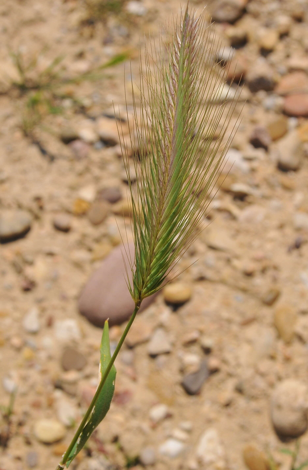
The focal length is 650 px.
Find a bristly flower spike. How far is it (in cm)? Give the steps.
Position in the image: (175, 151)
Opposite edges: (140, 301), (194, 12)
Span in the image = sqrt((194 - 140)**2 + (301 - 12)**2) = 294 px
Actual span ~ 8.7 cm
Depth = focal length * actual span / span in the image = 650 * 8.7 / 294 = 19.2 cm
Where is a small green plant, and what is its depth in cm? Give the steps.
Position in the image: (49, 86)
Opposite edges: (20, 98), (127, 54)
Span in the image = sqrt((127 - 20)**2 + (98 - 54)**2) = 116 px
Actual span ~ 6.4 cm
Depth = focal length * actual span / span in the image = 650 * 6.4 / 116 = 35.9 cm
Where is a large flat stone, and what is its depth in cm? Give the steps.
Position in the image: (110, 291)
Opposite edges: (99, 325), (124, 245)
Span in the image = sqrt((124 - 99)**2 + (325 - 245)**2) = 84 px
Actual span ~ 3.9 cm
Depth = focal length * actual span / span in the image = 650 * 3.9 / 84 = 30.2 cm
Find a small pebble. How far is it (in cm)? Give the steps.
Position in the image: (285, 322)
Opposite edges: (283, 304), (287, 343)
Span in the image = sqrt((287 - 283)**2 + (343 - 304)**2) = 39 px
Actual span ~ 1.8 cm
Depth = focal length * actual span / span in the image = 650 * 1.8 / 39 = 30.0 cm
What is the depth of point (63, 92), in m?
0.363
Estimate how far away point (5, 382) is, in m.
0.290
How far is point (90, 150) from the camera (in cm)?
34.4
